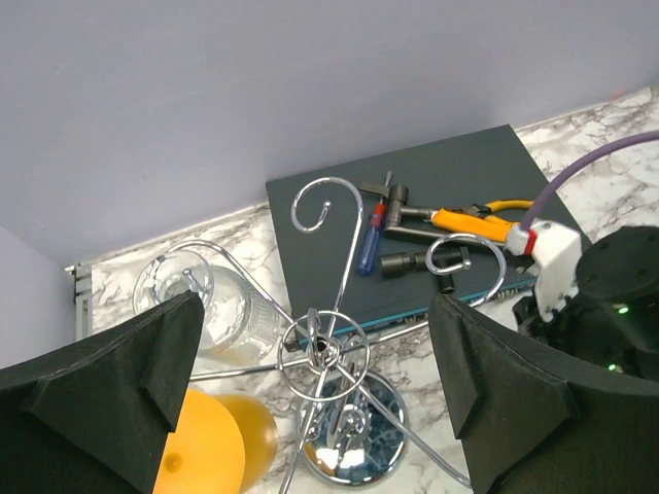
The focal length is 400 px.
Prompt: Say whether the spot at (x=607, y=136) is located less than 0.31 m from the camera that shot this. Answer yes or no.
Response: no

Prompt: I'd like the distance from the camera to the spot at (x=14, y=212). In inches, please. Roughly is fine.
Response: 23 in, roughly.

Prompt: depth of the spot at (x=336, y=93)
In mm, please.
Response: It's 589 mm away.

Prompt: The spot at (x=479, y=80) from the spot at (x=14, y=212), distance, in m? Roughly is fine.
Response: ~0.73 m

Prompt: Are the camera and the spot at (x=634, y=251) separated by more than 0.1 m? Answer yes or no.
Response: yes

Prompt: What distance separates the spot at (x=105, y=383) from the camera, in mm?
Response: Looks like 87 mm.

